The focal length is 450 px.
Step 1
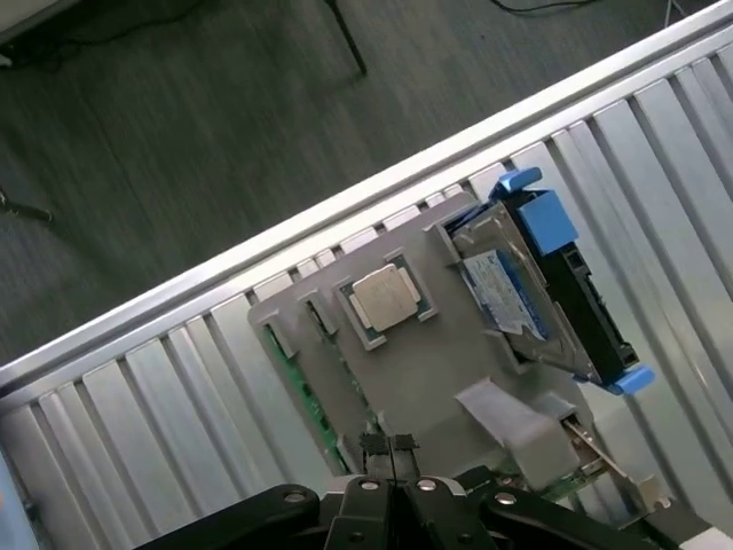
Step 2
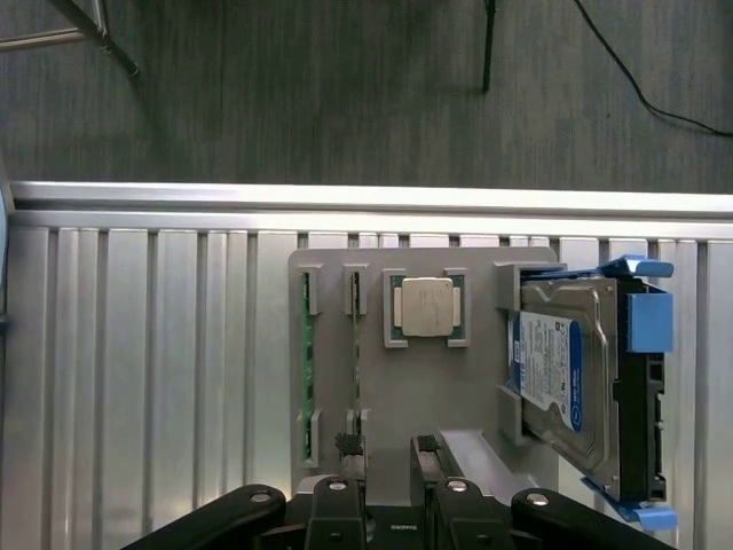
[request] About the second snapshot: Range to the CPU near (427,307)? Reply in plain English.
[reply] Roughly 33 cm from the viewpoint.
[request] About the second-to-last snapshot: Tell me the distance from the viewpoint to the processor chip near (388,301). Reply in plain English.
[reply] About 35 cm from the camera.
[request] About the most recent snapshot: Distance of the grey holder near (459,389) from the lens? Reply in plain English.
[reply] Maybe 35 cm.
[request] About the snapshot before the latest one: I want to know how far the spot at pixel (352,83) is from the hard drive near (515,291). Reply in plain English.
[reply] Around 114 cm.
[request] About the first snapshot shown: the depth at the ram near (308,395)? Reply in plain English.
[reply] 35 cm, roughly.
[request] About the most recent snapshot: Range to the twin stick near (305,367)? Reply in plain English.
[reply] 33 cm or so.
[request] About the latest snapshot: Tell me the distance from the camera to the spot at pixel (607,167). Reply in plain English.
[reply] 123 cm, roughly.
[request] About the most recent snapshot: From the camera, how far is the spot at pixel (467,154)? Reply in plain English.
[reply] It's about 122 cm away.
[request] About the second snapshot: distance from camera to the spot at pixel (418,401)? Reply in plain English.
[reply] Somewhere near 35 cm.
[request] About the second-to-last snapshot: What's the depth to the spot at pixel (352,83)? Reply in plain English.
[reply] I'd say 125 cm.
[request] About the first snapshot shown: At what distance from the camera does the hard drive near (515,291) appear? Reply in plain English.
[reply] Depth: 26 cm.
